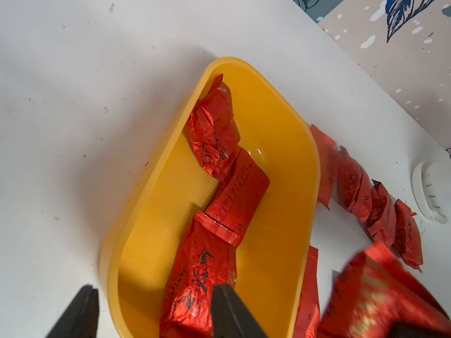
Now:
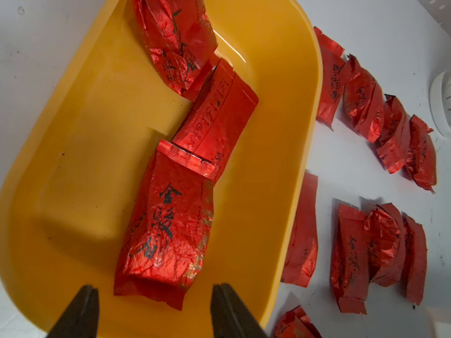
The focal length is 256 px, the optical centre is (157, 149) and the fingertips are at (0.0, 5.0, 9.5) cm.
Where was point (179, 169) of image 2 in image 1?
[210, 235]
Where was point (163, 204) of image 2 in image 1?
[200, 264]
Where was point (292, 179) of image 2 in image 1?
[299, 249]
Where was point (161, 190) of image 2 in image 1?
[198, 252]
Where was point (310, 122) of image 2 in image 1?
[312, 202]
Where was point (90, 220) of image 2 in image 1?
[142, 272]
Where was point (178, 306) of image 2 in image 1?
out of view
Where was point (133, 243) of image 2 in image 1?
[176, 294]
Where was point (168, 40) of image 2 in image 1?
[209, 139]
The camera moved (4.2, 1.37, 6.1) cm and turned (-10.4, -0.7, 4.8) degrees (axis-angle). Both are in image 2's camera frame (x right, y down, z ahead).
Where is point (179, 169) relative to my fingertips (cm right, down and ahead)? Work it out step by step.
Same point in image 1: (210, 235)
Lens distortion: small
Without the rotation = (210, 235) rotated by (10.4, 0.7, -4.8) degrees = (216, 181)
Disparity in x = 216 − 179 = 37 px
Pixels from centre = 216 − 157 = 59 px
Depth = (focal length × move right − pixels from centre × move ahead) / disparity = (256 × 4.2 − 59 × 6.1) / 37 = (1075.2 − 359.9) / 37 = 715.3 / 37 = 19.3 cm
Right of the camera = (x − centre x) × depth / focal length = (179 − 157) × 19.3 / 256 = 1.7 cm
Down from the camera = (y − centre y) × depth / focal length = (169 − 149) × 19.3 / 256 = 1.5 cm
From the fingertips = (right, down, depth) − fingertips = (1.7, 1.5, 19.3) − (0.0, 5.0, 9.5) = (1.7, -3.5, 9.8) cm
Would the fingertips close on that exact spot? no
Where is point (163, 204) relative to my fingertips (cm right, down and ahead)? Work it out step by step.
Same point in image 1: (200, 264)
Lens distortion: small
Without the rotation = (200, 264) rotated by (10.4, 0.7, -4.8) degrees = (208, 208)
Disparity in x = 208 − 163 = 45 px
Pixels from centre = 208 − 157 = 51 px
Depth = (focal length × move right − pixels from centre × move ahead) / disparity = (256 × 4.2 − 51 × 6.1) / 45 = (1075.2 − 311.1) / 45 = 764.1 / 45 = 17.0 cm
Right of the camera ≈ 0.4 cm
Down from the camera ≈ 3.4 cm
From the fingertips = (right, down, depth) − fingertips = (0.4, 3.4, 17.0) − (0.0, 5.0, 9.5) = (0.4, -1.6, 7.5) cm
Would the fingertips close on that exact spot? no
